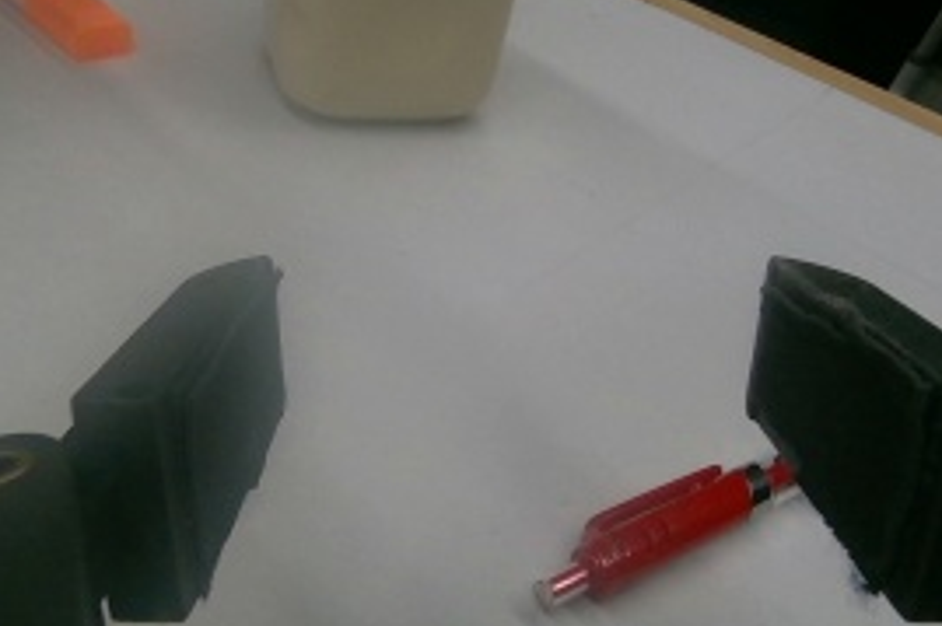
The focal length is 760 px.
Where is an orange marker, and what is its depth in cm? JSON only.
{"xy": [57, 5], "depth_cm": 28.2}
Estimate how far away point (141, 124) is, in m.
0.255
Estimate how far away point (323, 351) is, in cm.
19.1
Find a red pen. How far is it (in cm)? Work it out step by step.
Pixel: (674, 519)
Opposite edges: (643, 494), (676, 556)
Apparent size = sqrt((676 - 643)^2 + (556 - 494)^2) = 70 px
Actual size: about 1.4 cm
Distance from the camera = focal length * actual size / apparent size = 760 * 1.4 / 70 = 15.2 cm
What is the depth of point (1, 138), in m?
0.234
